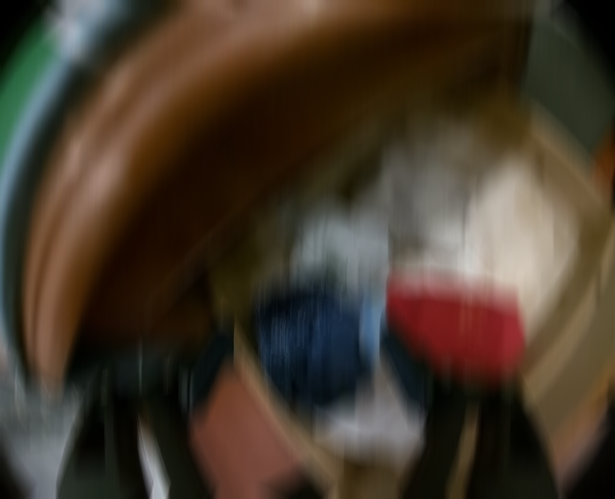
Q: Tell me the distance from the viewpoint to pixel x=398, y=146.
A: 22.2 cm
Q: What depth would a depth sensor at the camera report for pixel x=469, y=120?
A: 19.6 cm
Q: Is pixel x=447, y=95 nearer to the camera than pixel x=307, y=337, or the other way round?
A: Pixel x=307, y=337
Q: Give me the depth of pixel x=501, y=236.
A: 16.5 cm
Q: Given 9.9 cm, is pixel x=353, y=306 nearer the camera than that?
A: No
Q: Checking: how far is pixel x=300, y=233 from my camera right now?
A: 21.2 cm
